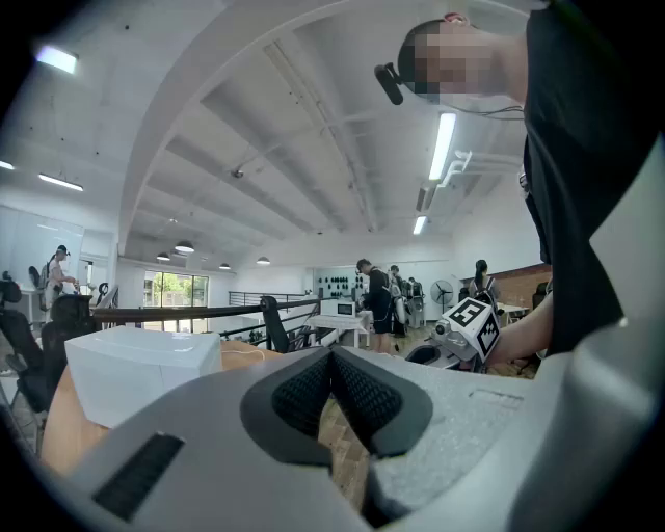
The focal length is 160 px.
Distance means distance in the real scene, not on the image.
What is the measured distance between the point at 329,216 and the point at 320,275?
7.843 ft

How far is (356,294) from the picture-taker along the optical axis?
19.125 feet

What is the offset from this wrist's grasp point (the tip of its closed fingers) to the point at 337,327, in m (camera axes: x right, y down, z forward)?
(0.069, 0.821, 2.105)

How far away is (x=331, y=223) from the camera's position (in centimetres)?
510.4

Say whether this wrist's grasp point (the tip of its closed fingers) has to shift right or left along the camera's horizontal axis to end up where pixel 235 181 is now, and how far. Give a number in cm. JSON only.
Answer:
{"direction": "left", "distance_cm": 220.6}

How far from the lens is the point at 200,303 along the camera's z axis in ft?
16.563

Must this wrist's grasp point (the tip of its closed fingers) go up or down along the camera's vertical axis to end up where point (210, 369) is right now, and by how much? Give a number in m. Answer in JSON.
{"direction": "down", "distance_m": 0.231}

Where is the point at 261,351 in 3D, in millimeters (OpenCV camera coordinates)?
(-489, 580, 962)

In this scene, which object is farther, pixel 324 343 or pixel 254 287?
pixel 254 287

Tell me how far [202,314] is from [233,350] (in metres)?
0.397

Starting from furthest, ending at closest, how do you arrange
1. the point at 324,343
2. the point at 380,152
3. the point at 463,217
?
the point at 463,217, the point at 324,343, the point at 380,152

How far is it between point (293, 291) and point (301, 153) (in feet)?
15.024

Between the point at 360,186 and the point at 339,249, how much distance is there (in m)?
2.943

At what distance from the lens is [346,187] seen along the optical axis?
135.71 inches

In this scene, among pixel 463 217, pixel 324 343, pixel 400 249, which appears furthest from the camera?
pixel 400 249

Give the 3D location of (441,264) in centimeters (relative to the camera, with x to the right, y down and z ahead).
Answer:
(372.8, -13.2, 473.8)

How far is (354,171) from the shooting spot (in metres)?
2.699

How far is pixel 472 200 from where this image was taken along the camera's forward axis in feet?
9.531

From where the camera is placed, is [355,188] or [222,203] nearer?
[355,188]

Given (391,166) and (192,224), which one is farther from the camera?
(192,224)

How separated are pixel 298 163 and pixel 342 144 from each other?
1.014 meters

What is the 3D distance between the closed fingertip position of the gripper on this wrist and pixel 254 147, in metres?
3.017

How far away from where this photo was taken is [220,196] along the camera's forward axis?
11.465 feet

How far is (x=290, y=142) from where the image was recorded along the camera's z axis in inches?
85.40

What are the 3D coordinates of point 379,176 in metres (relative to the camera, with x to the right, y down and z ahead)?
(0.987, -1.906, 2.894)

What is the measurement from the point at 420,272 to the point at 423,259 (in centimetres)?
48.3

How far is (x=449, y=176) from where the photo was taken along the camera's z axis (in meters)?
1.815
